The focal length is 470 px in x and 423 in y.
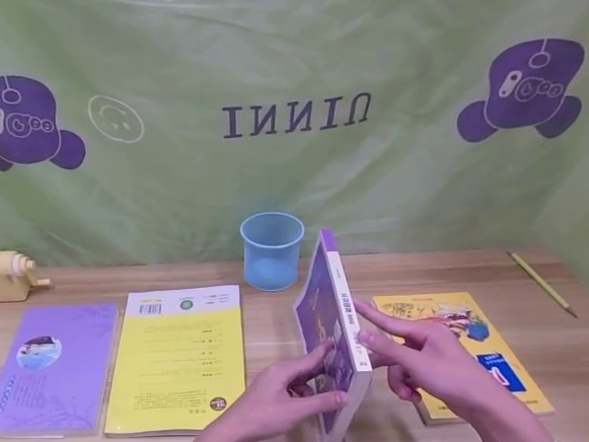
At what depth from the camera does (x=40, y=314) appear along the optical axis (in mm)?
607

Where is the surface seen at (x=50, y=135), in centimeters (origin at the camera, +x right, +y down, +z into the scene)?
(-30.3, -12.0, 56.1)

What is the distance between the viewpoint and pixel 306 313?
630mm

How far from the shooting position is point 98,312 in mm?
622

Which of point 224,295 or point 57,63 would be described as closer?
point 57,63

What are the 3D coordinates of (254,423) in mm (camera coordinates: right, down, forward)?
(-34, 200, 403)

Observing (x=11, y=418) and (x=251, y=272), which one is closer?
(x=11, y=418)

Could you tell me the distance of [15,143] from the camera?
0.547m

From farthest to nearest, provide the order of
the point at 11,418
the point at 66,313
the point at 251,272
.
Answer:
the point at 251,272, the point at 66,313, the point at 11,418

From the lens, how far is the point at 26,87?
20.57 inches

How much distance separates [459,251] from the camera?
2.651 feet

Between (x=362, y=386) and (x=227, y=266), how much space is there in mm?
361

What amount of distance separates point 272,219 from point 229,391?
0.923 ft

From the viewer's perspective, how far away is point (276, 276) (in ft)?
2.331

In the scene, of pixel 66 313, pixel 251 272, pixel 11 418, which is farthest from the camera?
pixel 251 272

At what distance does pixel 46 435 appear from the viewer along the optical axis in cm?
47.1

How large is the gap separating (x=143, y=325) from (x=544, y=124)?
0.594 m

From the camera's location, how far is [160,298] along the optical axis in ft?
2.146

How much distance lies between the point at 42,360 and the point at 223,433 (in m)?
0.299

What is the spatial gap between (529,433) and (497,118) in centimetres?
43.8

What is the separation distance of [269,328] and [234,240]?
16.8cm

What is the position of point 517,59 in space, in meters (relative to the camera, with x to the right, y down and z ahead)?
(0.254, -0.205, 0.638)
